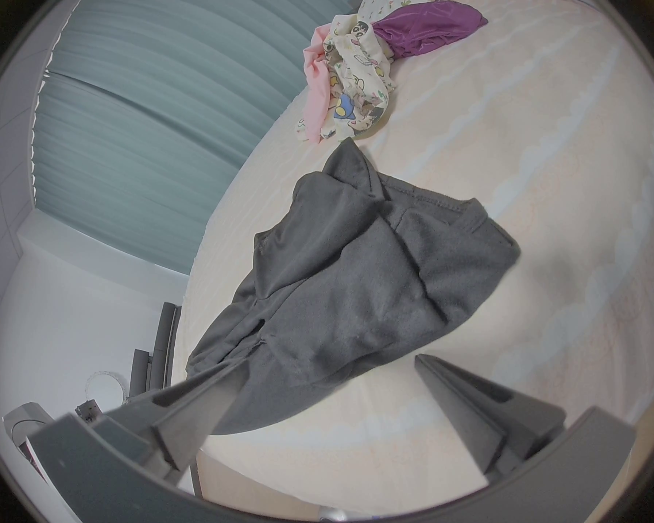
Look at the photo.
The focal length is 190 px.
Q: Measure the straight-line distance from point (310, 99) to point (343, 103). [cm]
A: ~12.9 centimetres.
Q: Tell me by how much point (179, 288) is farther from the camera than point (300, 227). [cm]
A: ~187.7 centimetres.
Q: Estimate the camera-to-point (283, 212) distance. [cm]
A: ~29.8 centimetres.
